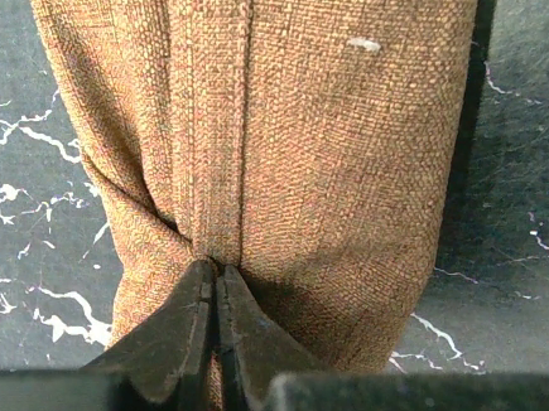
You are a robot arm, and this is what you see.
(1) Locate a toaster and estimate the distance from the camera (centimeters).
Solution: I can't spot any toaster.
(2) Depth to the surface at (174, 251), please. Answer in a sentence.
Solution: Judging by eye, the surface at (174, 251) is 14.3 cm from the camera.
